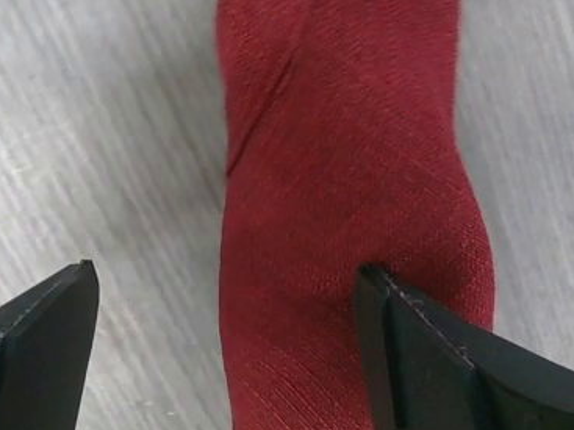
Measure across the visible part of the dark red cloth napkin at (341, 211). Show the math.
Real size: about 6.0 cm
Edge pixels: (226, 213), (478, 210)
Size in pixels = sqrt((478 - 226)^2 + (213 - 210)^2) = 252 px
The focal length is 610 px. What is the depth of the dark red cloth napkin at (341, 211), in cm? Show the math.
Depth = focal length * real size / size in pixels = 610 * 6.0 / 252 = 14.5 cm
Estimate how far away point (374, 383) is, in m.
0.14
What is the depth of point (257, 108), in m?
0.14
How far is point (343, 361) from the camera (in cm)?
15.1
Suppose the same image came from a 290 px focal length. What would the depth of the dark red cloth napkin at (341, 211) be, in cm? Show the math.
Depth = focal length * real size / size in pixels = 290 * 6.0 / 252 = 6.9 cm
